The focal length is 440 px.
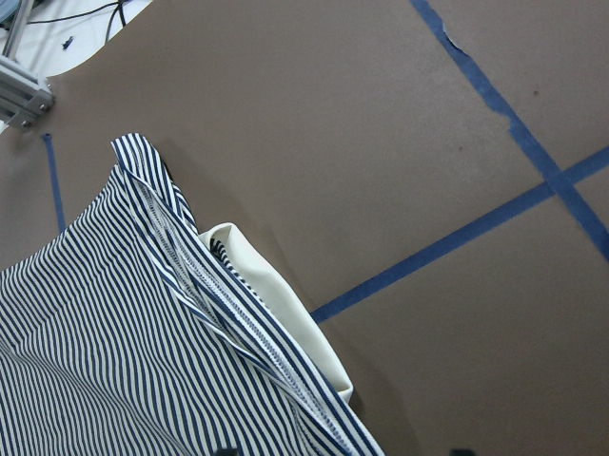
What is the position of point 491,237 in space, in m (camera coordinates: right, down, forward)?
(0.112, 0.007, 0.266)

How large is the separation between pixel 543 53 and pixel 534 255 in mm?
131

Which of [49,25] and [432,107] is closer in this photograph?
[432,107]

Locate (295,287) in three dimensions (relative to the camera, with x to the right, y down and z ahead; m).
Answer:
(-0.007, 0.044, 0.321)

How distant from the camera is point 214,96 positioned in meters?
0.41

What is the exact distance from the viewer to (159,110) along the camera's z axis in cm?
43.6

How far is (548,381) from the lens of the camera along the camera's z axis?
235 mm

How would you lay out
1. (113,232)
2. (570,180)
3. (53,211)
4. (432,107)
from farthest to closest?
1. (53,211)
2. (113,232)
3. (432,107)
4. (570,180)

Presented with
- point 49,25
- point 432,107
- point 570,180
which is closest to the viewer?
point 570,180

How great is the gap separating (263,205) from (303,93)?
98mm

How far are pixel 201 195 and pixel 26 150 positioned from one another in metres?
0.29

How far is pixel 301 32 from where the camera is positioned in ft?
1.24

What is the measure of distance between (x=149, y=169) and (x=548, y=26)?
32.6 centimetres

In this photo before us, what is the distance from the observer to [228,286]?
322mm

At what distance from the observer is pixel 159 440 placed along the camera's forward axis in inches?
13.12

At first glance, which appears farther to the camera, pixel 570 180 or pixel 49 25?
pixel 49 25

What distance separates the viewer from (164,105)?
43.5 cm

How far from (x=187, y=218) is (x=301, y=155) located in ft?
0.38

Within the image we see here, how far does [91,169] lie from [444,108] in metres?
0.36

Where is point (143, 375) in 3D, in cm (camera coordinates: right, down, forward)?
(-13.2, 12.1, 35.7)

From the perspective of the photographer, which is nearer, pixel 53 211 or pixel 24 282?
pixel 24 282

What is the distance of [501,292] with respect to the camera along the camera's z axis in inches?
10.08

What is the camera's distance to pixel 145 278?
0.38 metres
